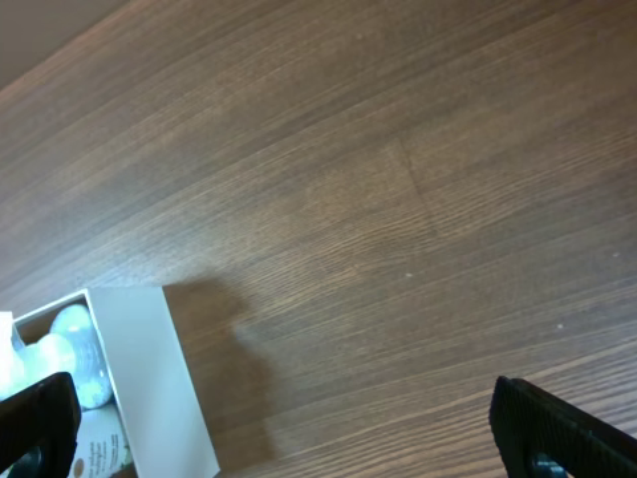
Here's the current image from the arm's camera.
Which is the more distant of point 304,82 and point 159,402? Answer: point 304,82
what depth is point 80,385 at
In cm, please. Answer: 31.3
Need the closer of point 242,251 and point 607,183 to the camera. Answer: point 607,183
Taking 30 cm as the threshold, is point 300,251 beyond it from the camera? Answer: Yes
